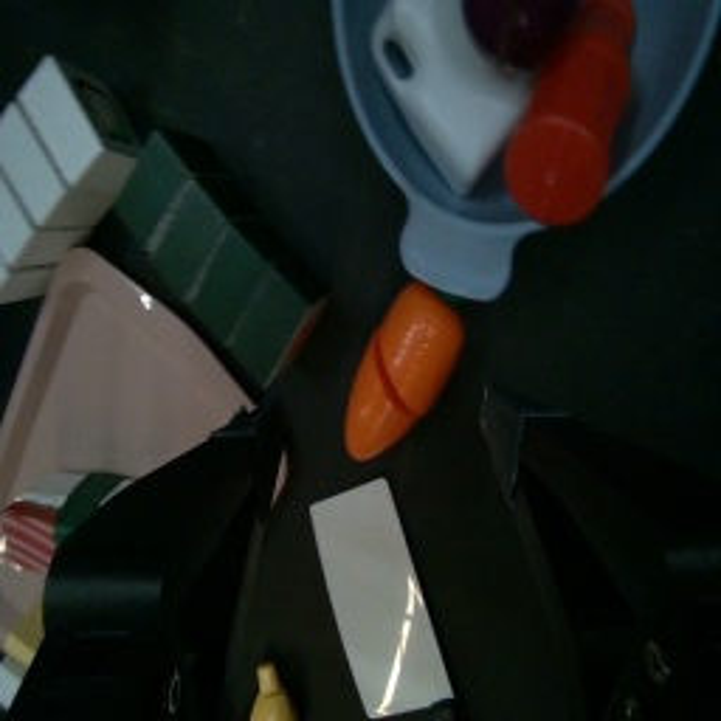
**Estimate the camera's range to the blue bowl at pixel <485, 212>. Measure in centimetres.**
Depth: 16.8 centimetres.

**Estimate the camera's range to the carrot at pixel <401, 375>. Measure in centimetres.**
Depth: 19.5 centimetres.

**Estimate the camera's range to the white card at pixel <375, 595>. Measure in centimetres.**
Depth: 24.5 centimetres.

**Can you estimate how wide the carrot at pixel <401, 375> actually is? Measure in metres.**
0.034 metres wide.

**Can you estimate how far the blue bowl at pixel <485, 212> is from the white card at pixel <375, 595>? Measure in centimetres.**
roughly 16.5 centimetres

